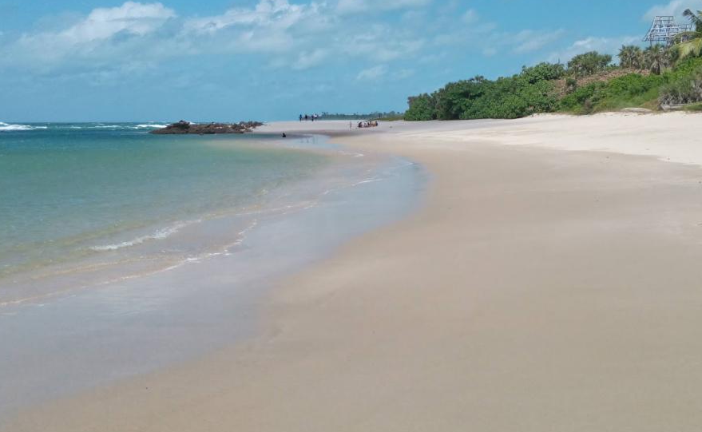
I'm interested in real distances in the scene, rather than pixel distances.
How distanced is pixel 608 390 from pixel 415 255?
4137 mm

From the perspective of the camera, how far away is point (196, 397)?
3934 mm

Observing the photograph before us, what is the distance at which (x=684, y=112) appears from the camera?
32.5 meters

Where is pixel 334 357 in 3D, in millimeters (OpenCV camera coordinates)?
(-109, 973, 4389)

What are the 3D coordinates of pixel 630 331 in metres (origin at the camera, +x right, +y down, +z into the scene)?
(1.95, 0.81, 4.29)

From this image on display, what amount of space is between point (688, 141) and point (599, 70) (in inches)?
1802

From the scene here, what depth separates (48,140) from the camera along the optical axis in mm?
70735

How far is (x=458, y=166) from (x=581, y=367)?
53.8 feet

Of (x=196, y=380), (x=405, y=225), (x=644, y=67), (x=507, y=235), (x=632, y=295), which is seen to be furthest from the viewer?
(x=644, y=67)

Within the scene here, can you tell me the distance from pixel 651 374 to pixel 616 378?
0.21 meters

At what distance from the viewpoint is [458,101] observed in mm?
70566

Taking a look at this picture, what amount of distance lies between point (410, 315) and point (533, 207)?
18.4 feet

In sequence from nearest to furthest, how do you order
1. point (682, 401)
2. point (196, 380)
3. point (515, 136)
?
1. point (682, 401)
2. point (196, 380)
3. point (515, 136)

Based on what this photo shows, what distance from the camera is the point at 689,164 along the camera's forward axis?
46.2 feet

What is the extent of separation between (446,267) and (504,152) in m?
18.2

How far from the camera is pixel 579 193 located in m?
11.0

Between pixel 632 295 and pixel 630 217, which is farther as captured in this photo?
pixel 630 217

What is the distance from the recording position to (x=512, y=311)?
5.03 metres

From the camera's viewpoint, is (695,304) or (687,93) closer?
(695,304)

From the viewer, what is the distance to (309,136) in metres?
59.5

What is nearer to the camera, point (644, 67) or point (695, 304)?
point (695, 304)

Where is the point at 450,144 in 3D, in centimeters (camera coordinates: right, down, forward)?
(531, -380, 3309)

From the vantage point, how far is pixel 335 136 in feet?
182
